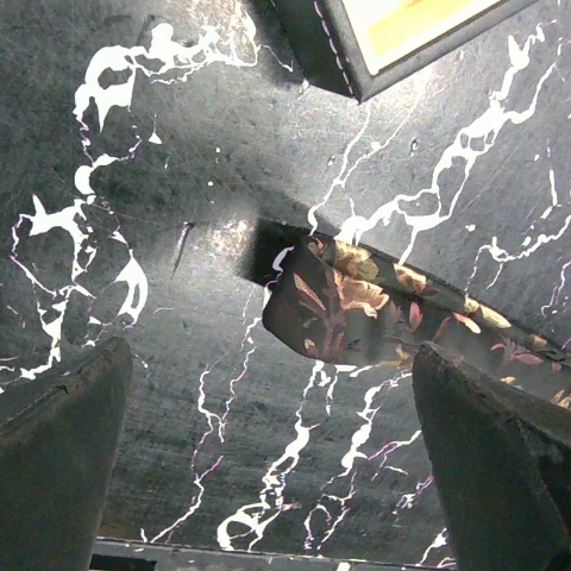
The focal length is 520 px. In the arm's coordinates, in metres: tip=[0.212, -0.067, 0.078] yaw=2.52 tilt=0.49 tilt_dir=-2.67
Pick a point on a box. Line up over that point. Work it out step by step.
Box: pixel (333, 62)
Going straight down, the gripper lands at: (232, 267)
Error right in the picture ~ 0.024 m
Error up in the picture ~ 0.076 m
Picture right, in the arm's axes = (cos(yaw), sin(yaw)) = (cos(2.52), sin(2.52)) = (-0.813, 0.582)
Picture up, in the arm's axes = (-sin(yaw), cos(yaw)) = (-0.582, -0.813)
Move = error right * picture right + error up * picture up = 0.024 * (-0.813, 0.582) + 0.076 * (-0.582, -0.813) = (-0.064, -0.048) m
Goal = tip + move = (0.212, -0.067) + (-0.064, -0.048) = (0.148, -0.115) m
Length of the move = sqrt((-0.064)**2 + (-0.048)**2) = 0.080 m
Lined up before the move (within 0.02 m)? 0.080 >= 0.02, so no
